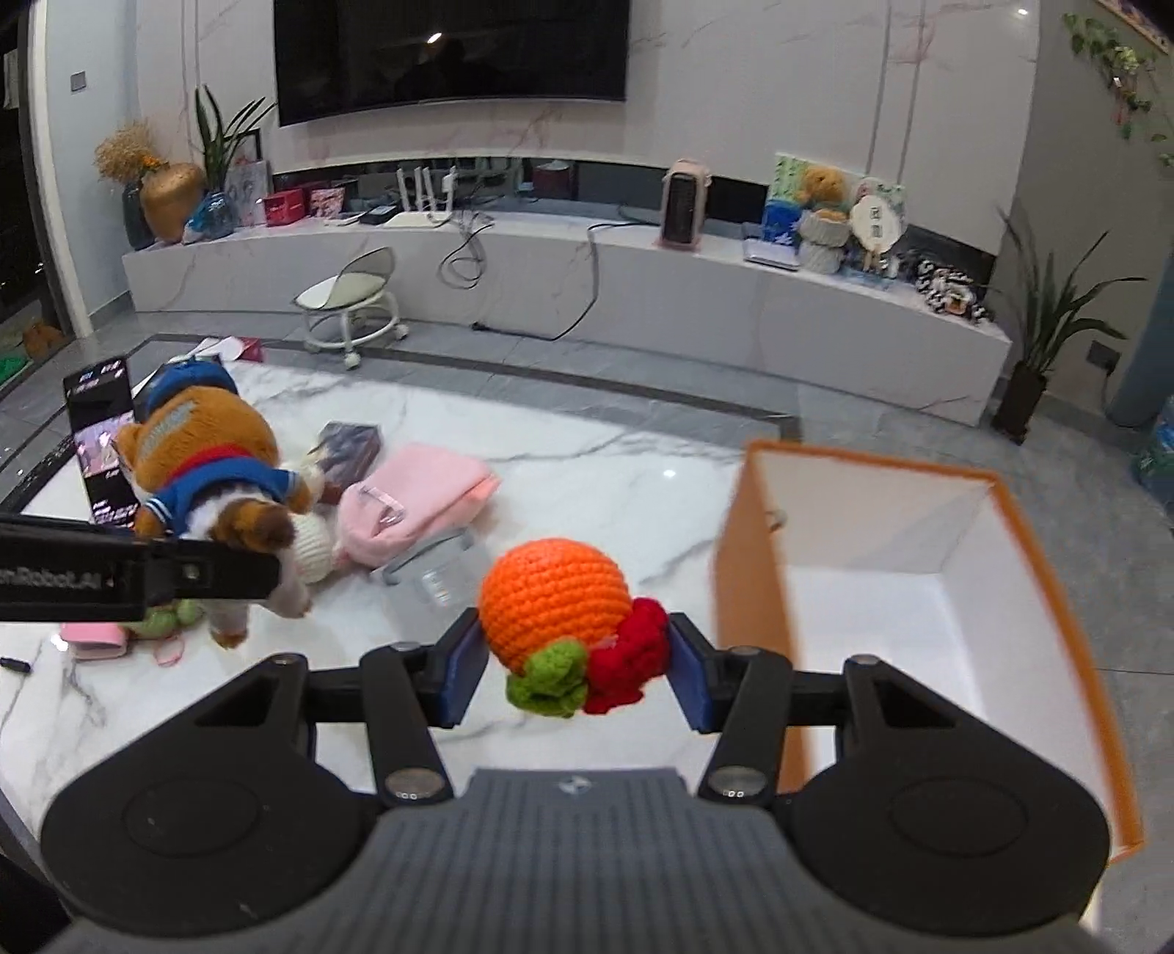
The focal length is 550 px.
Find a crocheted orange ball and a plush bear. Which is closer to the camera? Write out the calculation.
Crocheted orange ball: at (548, 591), depth ≈ 12.7 cm
Plush bear: at (821, 187), depth ≈ 122.2 cm
Compare the depths: 12.7 < 122.2
Closer: crocheted orange ball
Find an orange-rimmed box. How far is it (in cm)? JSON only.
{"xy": [915, 564], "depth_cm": 39.9}
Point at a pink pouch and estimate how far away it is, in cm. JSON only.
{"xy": [422, 492], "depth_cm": 40.1}
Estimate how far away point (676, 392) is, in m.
1.369
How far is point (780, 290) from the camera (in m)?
1.308
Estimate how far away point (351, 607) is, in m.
0.369
